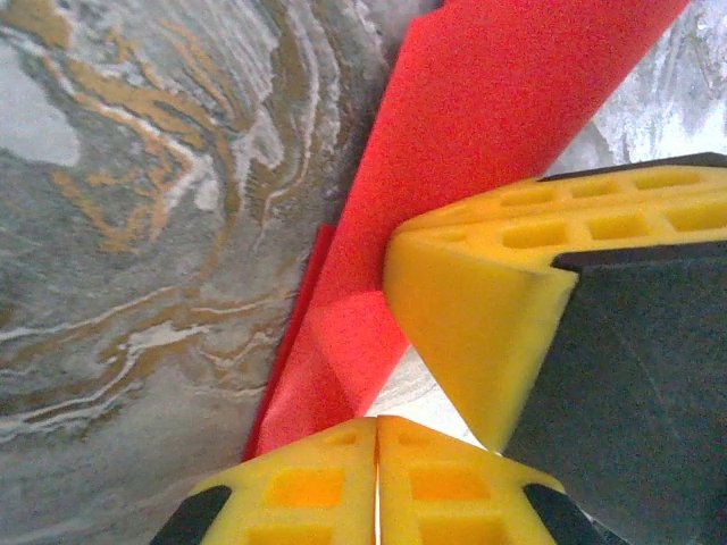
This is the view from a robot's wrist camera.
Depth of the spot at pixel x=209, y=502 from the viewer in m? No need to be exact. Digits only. 0.06
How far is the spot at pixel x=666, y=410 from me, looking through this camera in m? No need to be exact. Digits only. 0.06
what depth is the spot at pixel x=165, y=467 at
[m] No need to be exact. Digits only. 0.07
